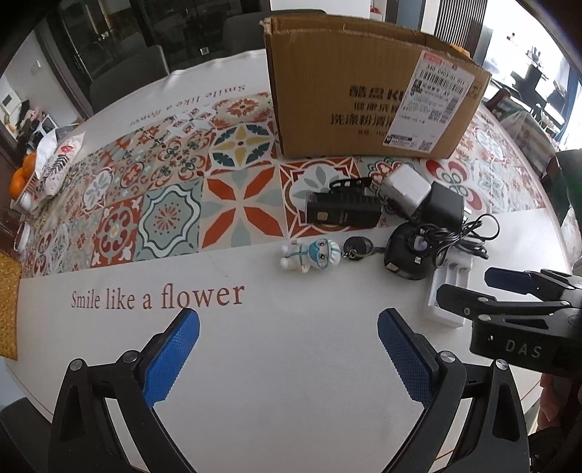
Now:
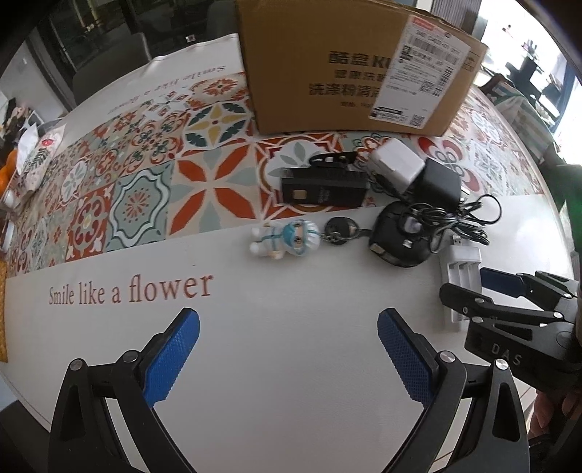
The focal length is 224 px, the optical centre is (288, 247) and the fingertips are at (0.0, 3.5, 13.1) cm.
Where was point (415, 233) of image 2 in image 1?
[422, 250]
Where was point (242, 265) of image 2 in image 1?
[271, 277]
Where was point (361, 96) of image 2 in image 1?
[376, 126]
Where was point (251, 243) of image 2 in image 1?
[281, 259]
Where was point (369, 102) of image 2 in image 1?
[384, 130]
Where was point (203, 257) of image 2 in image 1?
[235, 269]
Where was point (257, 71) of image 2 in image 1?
[285, 102]
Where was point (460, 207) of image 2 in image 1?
[462, 227]
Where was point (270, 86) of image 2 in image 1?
[297, 116]
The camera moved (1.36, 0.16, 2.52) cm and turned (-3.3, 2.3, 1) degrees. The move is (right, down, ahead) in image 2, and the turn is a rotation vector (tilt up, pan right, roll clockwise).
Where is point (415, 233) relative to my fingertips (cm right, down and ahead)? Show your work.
In image 1: (422, 250)
Lens distortion: too large to triangulate
Depth ≈ 15.0 cm
Right of the camera ≈ 9.6 cm
Down from the camera ≈ -1.1 cm
From the fingertips = (right, down, depth) - fingertips = (9.6, -1.1, 15.0) - (0.0, 3.5, 13.1) = (9.6, -4.6, 1.9) cm
Between the fingers? no
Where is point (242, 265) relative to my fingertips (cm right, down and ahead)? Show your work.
In image 1: (271, 277)
Lens distortion: small
With the camera's turn undone = (271, 277) rotated by (3.3, -2.3, -1) degrees = (262, 264)
Shift in x = 262 - 242 = 20 px
Pixels from centre = 262 - 288 = -26 px
Depth = (focal length * move right - pixels from centre * move ahead) / shift = (224 * 1.36 - (-26) * 2.52) / 20 = (304.64 - (-65.52)) / 20 = 370.16 / 20 = 18.5 cm
Right of the camera = (x - centre x) * depth / focal length = (242 - 288) * 18.5 / 224 = -3.8 cm
Down from the camera = (y - centre y) * depth / focal length = (265 - 247) * 18.5 / 224 = 1.5 cm
From the fingertips = (right, down, depth) - fingertips = (-3.8, 1.5, 18.5) - (0.0, 3.5, 13.1) = (-3.8, -2.0, 5.4) cm
Between the fingers? no
